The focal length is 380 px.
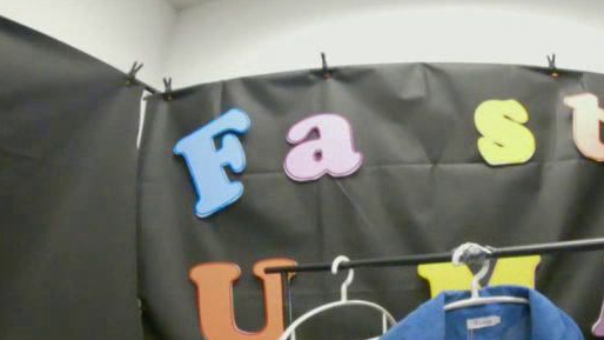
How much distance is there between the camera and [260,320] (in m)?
0.878

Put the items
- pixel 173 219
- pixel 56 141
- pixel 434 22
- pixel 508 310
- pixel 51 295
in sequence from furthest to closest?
pixel 434 22
pixel 173 219
pixel 56 141
pixel 51 295
pixel 508 310

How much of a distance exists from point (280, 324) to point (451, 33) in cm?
149.3

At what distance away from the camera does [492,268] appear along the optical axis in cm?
78.7

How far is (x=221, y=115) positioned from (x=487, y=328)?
949mm

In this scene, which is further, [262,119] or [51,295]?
[262,119]

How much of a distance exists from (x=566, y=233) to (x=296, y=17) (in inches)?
62.68

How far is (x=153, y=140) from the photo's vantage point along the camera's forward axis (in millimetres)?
1121

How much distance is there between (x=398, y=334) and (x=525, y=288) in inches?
7.72

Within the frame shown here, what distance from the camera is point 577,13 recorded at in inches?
52.45

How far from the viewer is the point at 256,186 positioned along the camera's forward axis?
1014mm

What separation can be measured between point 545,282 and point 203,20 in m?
2.065

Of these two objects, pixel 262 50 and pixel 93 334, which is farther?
pixel 262 50

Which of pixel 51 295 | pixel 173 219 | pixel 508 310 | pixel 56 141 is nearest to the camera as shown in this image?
pixel 508 310

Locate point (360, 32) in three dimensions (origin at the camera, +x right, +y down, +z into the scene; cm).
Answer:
(24.3, -73.4, 162.7)

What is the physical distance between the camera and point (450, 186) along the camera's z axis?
3.000 ft

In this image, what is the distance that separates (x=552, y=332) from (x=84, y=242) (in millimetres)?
1019

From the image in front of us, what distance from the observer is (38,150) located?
0.781 metres

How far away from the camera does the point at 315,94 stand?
110.6 centimetres

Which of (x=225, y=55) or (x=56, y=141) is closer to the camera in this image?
(x=56, y=141)

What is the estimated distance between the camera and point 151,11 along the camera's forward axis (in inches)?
70.94

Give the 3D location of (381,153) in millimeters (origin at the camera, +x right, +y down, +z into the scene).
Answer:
(207, -53, 979)

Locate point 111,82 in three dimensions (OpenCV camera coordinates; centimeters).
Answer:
(-59.3, -33.6, 104.6)
